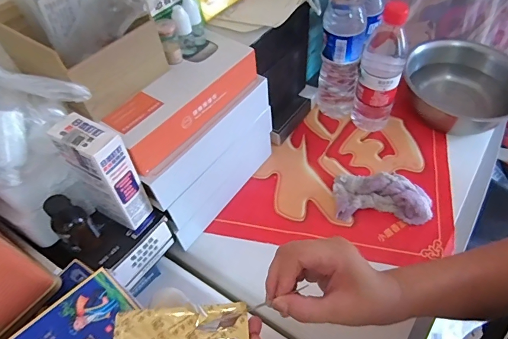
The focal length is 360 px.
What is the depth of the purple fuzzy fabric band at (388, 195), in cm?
52.4
